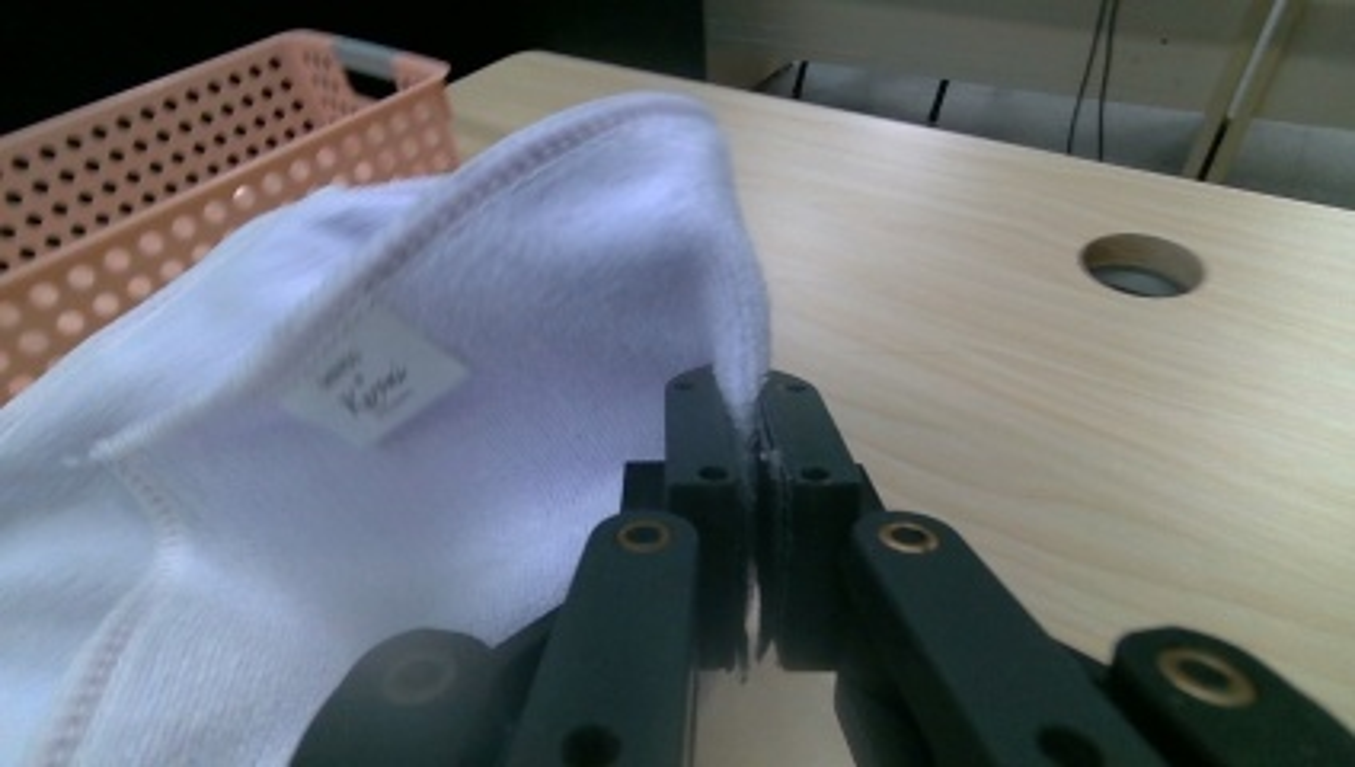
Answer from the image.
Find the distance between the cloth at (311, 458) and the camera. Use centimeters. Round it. Its depth is about 17 cm.
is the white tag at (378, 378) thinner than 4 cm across Yes
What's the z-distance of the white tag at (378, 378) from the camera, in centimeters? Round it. The depth is 16 cm.
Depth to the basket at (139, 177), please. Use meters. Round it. Depth: 0.47 m.
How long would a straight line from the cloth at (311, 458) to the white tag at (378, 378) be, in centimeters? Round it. Roughly 3 cm in a straight line.
